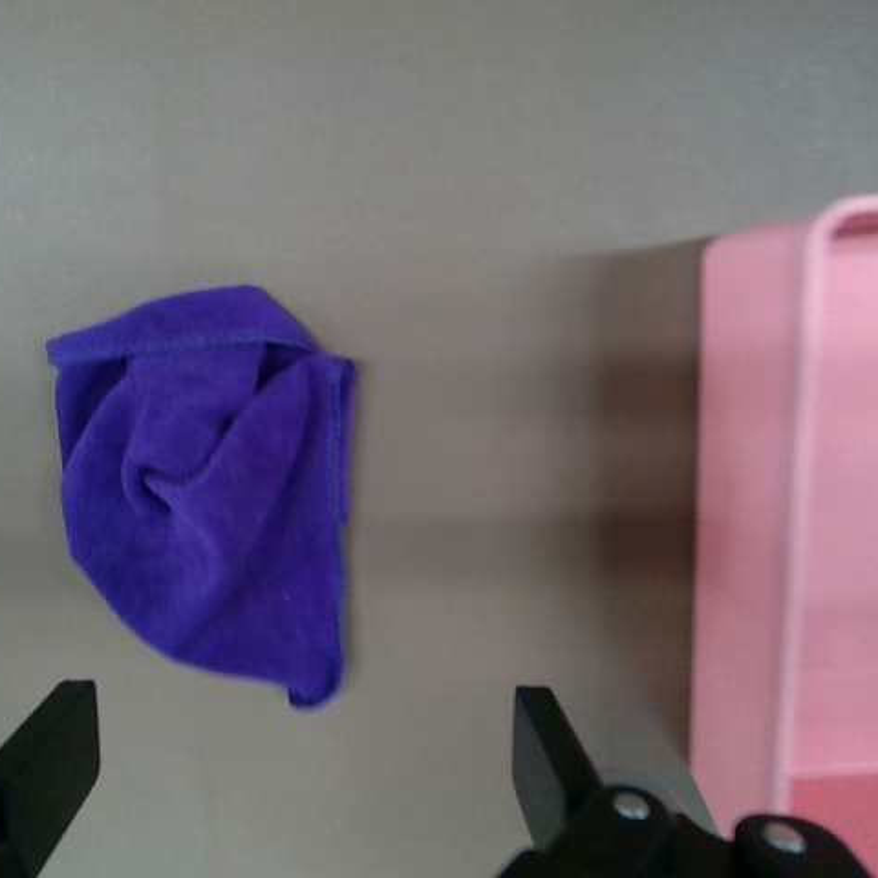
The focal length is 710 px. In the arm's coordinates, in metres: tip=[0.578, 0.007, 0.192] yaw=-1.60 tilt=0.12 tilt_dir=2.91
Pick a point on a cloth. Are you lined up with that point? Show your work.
Cloth: pixel (205, 412)
Spot straight below the gripper: (341, 477)
Error right in the picture ≈ -0.058 m
Error up in the picture ≈ 0.037 m
Picture right, in the arm's axes = (cos(yaw), sin(yaw)) = (cos(-1.60), sin(-1.60)) = (-0.029, -1.000)
Picture up, in the arm's axes = (-sin(yaw), cos(yaw)) = (1.000, -0.029)
Move = error right · picture right + error up · picture up = -0.058 · (-0.029, -1.000) + 0.037 · (1.000, -0.029) = (0.039, 0.057) m
Goal = tip + move = (0.578, 0.007) + (0.039, 0.057) = (0.617, 0.064) m
Distance to move = √(0.039² + 0.057²) = 0.069 m
Lined up (within 0.02 m)? 0.069 ≥ 0.02, so no
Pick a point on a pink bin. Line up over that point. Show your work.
Pink bin: pixel (816, 653)
Spot straight below the gripper: (341, 477)
Error right in the picture ≈ 0.254 m
Error up in the picture ≈ -0.105 m
Picture right, in the arm's axes = (cos(yaw), sin(yaw)) = (cos(-1.60), sin(-1.60)) = (-0.029, -1.000)
Picture up, in the arm's axes = (-sin(yaw), cos(yaw)) = (1.000, -0.029)
Move = error right · picture right + error up · picture up = 0.254 · (-0.029, -1.000) + (-0.105) · (1.000, -0.029) = (-0.112, -0.251) m
Goal = tip + move = (0.578, 0.007) + (-0.112, -0.251) = (0.466, -0.244) m
Distance to move = √((-0.112)² + (-0.251)²) = 0.275 m
Lined up before moving (within 0.02 m)? 0.275 ≥ 0.02, so no
